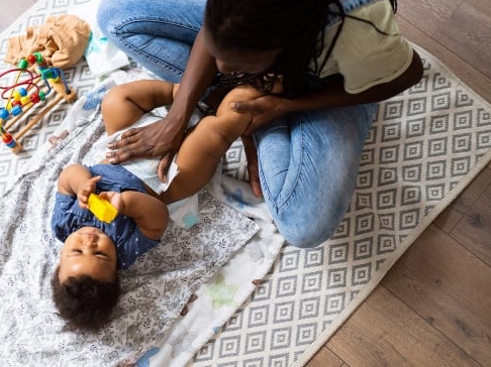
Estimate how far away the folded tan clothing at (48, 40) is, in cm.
150.9
